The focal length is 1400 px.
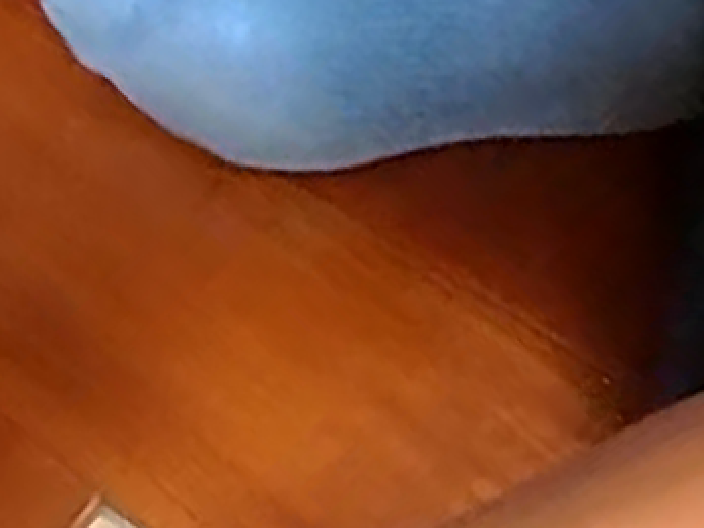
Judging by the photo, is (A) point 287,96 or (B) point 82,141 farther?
(B) point 82,141

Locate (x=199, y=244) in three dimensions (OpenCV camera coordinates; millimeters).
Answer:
(-51, -6, 465)

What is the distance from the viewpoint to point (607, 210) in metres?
0.451

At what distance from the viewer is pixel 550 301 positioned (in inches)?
17.48

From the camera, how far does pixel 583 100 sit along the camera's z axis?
0.453 m

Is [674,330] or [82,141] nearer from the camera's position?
[674,330]

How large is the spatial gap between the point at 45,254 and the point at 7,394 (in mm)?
51

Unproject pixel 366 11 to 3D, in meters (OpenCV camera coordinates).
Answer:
(0.004, -0.075, 0.423)

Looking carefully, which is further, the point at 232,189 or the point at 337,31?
the point at 232,189

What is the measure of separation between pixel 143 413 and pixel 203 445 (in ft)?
0.073

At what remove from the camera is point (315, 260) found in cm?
46.4

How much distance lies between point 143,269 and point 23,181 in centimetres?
5.3

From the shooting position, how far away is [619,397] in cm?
42.2

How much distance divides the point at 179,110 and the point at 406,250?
88 mm

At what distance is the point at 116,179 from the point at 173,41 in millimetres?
71

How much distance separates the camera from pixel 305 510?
420mm

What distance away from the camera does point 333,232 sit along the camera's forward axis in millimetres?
468

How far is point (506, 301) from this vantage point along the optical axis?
1.470 feet

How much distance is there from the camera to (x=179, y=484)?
1.392 feet

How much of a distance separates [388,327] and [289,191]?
0.201ft

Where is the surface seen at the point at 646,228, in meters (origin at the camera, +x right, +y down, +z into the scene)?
(0.088, -0.011, 0.443)
